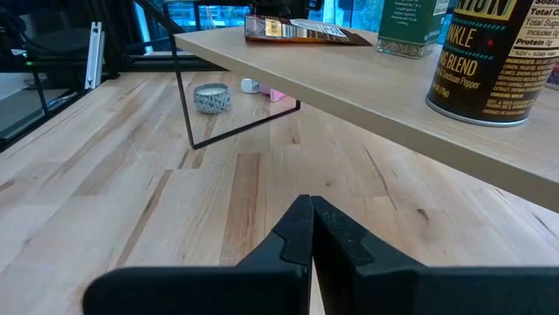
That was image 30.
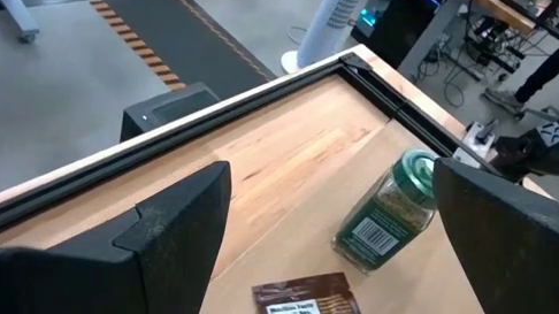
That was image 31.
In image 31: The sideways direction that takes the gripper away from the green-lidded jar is left.
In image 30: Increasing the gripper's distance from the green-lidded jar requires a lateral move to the left.
